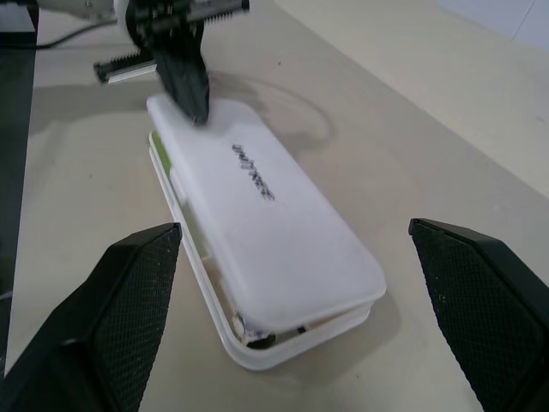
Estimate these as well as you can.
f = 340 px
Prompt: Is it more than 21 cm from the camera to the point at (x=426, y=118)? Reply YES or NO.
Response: YES

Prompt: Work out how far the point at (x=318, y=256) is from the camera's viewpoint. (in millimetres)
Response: Somewhere near 173 mm.

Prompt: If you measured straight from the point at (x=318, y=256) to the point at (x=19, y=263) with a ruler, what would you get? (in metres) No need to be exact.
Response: roughly 0.17 m

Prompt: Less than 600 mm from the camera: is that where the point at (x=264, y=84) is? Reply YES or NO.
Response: YES

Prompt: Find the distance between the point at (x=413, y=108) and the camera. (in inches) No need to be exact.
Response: That's 15 in.

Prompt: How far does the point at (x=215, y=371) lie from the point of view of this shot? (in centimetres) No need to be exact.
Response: Its depth is about 16 cm.

